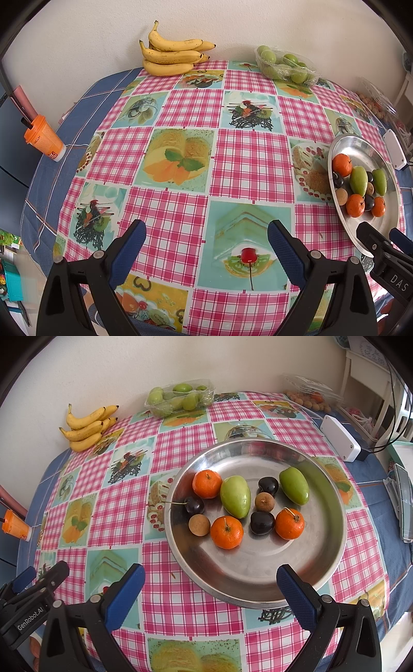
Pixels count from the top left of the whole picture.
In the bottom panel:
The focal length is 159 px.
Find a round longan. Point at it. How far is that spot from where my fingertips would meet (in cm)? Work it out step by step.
Where the fingertips would meet: at (210, 561), depth ≈ 12.9 cm
Round longan: at (199, 524), depth ≈ 18.7 cm
Forward = object depth - fingertip depth = 18.7 - 12.9 = 5.8 cm
Right of the fingertips ≈ -1.3 cm
Down from the fingertips ≈ -2.8 cm
Total distance = sqrt(forward^2 + right^2 + down^2) = sqrt(5.8^2 + (-1.3)^2 + (-2.8)^2) = 6.6 cm
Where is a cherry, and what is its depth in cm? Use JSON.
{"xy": [194, 505], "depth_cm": 19.4}
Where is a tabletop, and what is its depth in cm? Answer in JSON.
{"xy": [180, 605], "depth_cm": 16.5}
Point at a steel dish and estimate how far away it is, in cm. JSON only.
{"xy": [258, 589], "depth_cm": 15.5}
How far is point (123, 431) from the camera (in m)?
0.364
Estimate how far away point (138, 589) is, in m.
0.092
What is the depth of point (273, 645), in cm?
12.5
